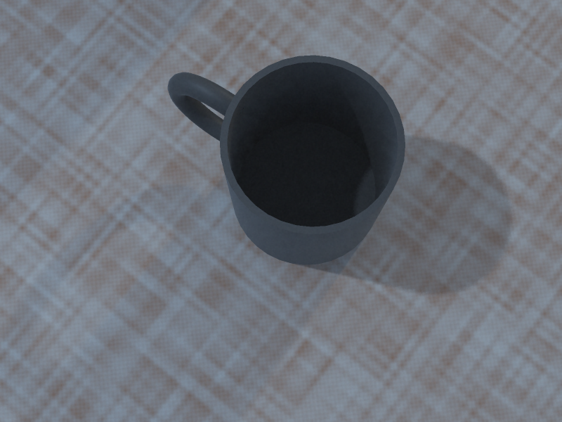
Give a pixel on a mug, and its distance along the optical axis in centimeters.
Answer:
(302,152), 42.7 centimeters

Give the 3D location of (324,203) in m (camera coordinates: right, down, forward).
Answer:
(0.022, -0.004, 0.422)

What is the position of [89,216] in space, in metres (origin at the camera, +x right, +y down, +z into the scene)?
(-0.095, 0.003, 0.425)

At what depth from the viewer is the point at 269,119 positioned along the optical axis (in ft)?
1.339

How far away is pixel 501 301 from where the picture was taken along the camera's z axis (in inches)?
16.38

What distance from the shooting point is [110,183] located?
428 mm

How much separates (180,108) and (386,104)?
102 mm

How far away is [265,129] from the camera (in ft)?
1.373

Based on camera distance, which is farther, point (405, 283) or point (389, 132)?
point (405, 283)

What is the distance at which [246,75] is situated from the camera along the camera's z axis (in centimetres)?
44.0

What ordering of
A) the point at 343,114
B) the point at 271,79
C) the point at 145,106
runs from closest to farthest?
the point at 271,79 < the point at 343,114 < the point at 145,106

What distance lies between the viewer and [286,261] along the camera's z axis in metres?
0.417

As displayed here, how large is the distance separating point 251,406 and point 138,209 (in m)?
0.112

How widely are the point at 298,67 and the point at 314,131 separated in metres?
0.077

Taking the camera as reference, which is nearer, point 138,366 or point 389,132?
point 389,132

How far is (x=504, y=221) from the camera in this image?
42.4 centimetres

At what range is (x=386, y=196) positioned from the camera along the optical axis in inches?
13.32

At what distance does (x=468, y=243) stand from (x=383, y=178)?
66 millimetres
